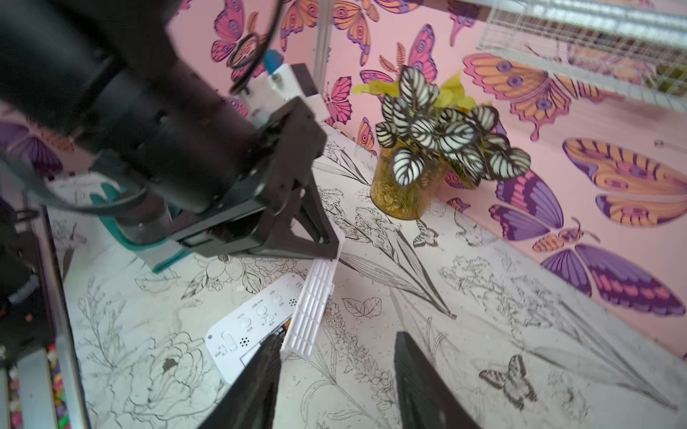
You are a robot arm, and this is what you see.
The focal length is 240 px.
[request] The potted plant's position minus the fingertip position, in camera axes x right, y down, z forward, units of centimeters: what is it?
[reply] (12.5, -13.1, 24.0)
